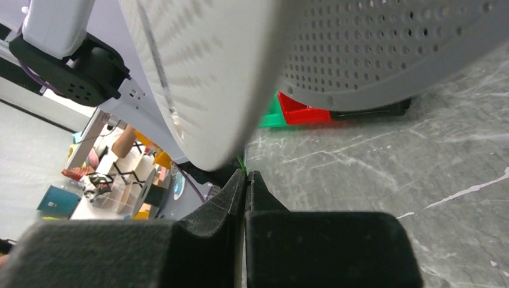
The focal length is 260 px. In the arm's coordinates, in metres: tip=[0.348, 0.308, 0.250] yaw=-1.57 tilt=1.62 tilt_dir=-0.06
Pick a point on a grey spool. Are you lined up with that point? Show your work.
Grey spool: at (377, 48)
Going straight down, the gripper lands at: (425, 274)
Gap right in the image ≈ 0.090 m (measured in the arm's xy plane; from this camera angle, the point appears left of the landing spot)
Gap up in the image ≈ -0.012 m (measured in the arm's xy plane; from this camera angle, the point appears above the landing spot)
Image right, in the arm's axes = (cos(yaw), sin(yaw)) = (cos(-1.57), sin(-1.57)) = (0.001, -1.000)
Image up, in the arm's axes = (-sin(yaw), cos(yaw)) = (1.000, 0.001)
Move = gap right × image right + gap up × image up = 0.090 × (0.001, -1.000) + (-0.012) × (1.000, 0.001) = (-0.012, -0.090) m
Target = tip + move = (0.348, 0.308) + (-0.012, -0.090) = (0.336, 0.218) m
Length of the move = √((-0.012)² + (-0.090)²) = 0.091 m
Lined up (within 0.02 m)? 0.091 ≥ 0.02, so no
